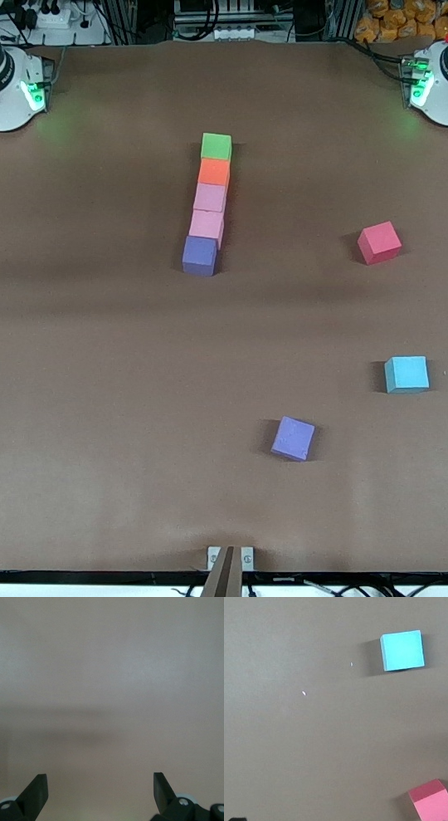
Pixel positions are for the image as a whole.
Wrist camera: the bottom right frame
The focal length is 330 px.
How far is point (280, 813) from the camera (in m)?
0.620
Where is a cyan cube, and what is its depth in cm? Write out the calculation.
Location: (402, 650)
Edges: (381, 653), (423, 648)
Apparent size = √((423 - 381)² + (653 - 648)²) = 42 px
Physical size ≈ 6.9 cm
Distance = focal length × physical size / apparent size = 330 × 6.9 / 42 = 54.2 cm
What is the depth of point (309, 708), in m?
0.599
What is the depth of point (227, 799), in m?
0.614
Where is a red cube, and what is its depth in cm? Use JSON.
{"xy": [433, 806], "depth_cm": 56.7}
